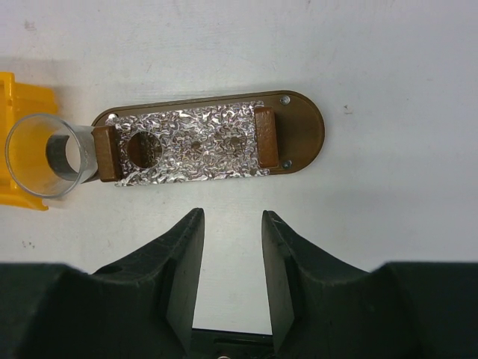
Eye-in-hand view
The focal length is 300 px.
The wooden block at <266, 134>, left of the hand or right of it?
Right.
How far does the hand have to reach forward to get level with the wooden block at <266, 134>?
0.131 m.
